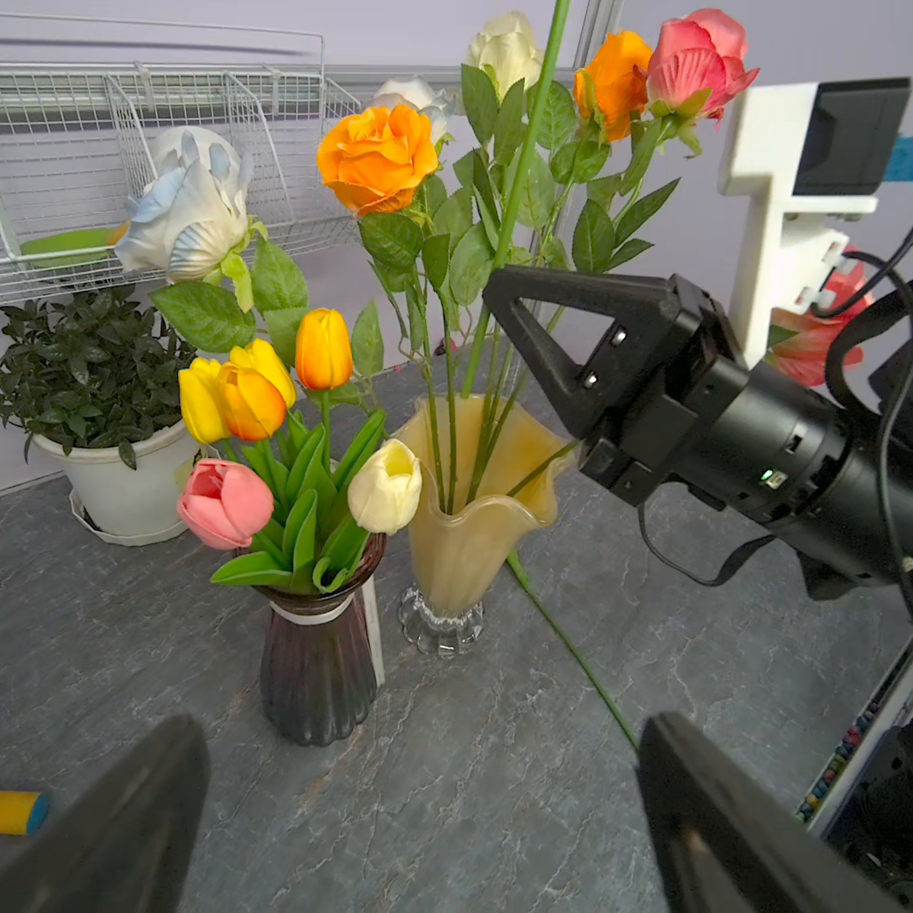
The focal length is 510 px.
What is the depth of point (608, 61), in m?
0.386
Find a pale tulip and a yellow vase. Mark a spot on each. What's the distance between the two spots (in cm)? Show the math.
Pale tulip: at (385, 486), depth ~ 23.1 cm
Yellow vase: at (461, 543), depth ~ 38.3 cm
Offset across the image ~ 7.0 cm
Depth offset = 38.3 - 23.1 = 15.2 cm
Total distance = sqrt(offset across the image**2 + depth offset**2) = sqrt(7.0**2 + 15.2**2) = 16.7 cm
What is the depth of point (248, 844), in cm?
39.2
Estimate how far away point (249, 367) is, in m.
0.296
